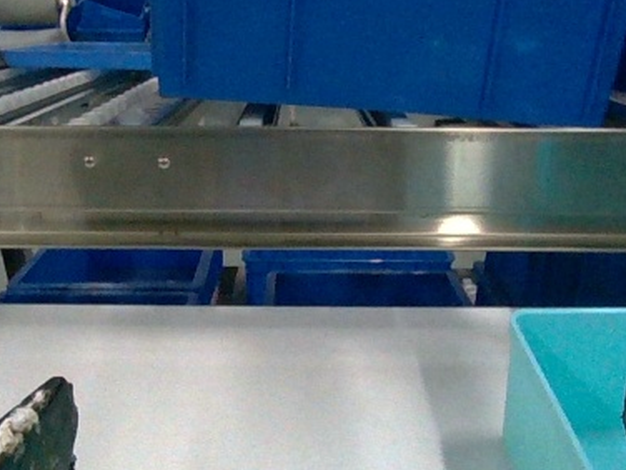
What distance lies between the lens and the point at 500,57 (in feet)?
2.101

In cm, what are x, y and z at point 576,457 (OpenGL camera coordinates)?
(12.7, -10.7, -32.2)

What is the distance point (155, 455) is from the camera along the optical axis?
1.456 feet

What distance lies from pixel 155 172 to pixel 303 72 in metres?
0.219

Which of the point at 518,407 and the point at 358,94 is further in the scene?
the point at 358,94

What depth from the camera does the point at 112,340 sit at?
55.7 centimetres

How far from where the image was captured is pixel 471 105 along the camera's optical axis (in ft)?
2.166

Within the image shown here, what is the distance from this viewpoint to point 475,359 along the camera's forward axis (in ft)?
1.763

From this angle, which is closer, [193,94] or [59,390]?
[59,390]

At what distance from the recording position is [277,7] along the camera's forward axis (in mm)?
623

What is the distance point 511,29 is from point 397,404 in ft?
1.195

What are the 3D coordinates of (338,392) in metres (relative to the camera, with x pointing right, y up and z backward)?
(0.019, -0.119, -0.504)

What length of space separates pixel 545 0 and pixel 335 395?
1.323 feet

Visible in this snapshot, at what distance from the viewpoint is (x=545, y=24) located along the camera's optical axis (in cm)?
62.6

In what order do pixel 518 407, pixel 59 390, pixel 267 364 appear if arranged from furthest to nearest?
pixel 267 364 > pixel 518 407 > pixel 59 390

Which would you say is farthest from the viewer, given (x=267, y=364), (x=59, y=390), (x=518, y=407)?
(x=267, y=364)

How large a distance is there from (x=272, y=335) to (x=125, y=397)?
13.2 cm

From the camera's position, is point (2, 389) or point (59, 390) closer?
point (59, 390)

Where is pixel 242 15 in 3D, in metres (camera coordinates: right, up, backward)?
(-0.067, 0.205, -0.627)

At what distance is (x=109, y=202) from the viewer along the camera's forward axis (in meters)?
0.500

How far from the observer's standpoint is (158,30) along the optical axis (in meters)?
0.623

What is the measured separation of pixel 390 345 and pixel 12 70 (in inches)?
33.27

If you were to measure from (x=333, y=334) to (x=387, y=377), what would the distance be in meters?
0.068
